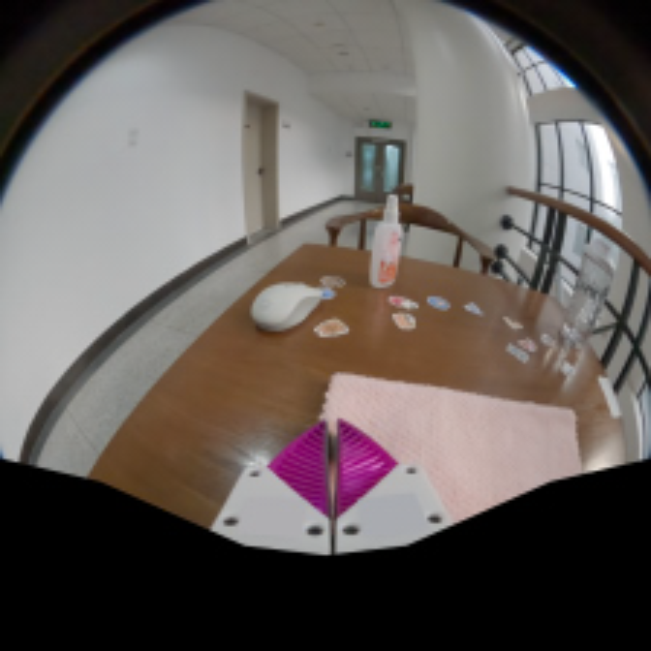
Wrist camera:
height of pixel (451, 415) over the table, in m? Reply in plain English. Pixel (451, 415) is 0.015 m above the table.
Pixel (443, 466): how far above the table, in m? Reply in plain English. Pixel (443, 466) is 0.017 m above the table.
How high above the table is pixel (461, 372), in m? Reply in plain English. Pixel (461, 372) is 0.000 m above the table.
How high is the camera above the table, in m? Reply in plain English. The lens's height over the table is 0.188 m.
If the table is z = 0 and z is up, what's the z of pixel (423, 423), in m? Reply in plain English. Pixel (423, 423) is 0.017 m above the table.
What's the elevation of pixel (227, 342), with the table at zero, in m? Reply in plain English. Pixel (227, 342) is 0.000 m above the table.
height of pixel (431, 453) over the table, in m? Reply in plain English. Measured up from the table, pixel (431, 453) is at 0.018 m.
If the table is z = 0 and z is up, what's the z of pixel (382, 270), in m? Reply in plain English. Measured up from the table, pixel (382, 270) is at 0.034 m.
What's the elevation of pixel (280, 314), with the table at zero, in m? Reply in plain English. Relative to the table, the height of pixel (280, 314) is 0.025 m.
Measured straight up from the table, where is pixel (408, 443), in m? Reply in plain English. Relative to the table, the height of pixel (408, 443) is 0.017 m.
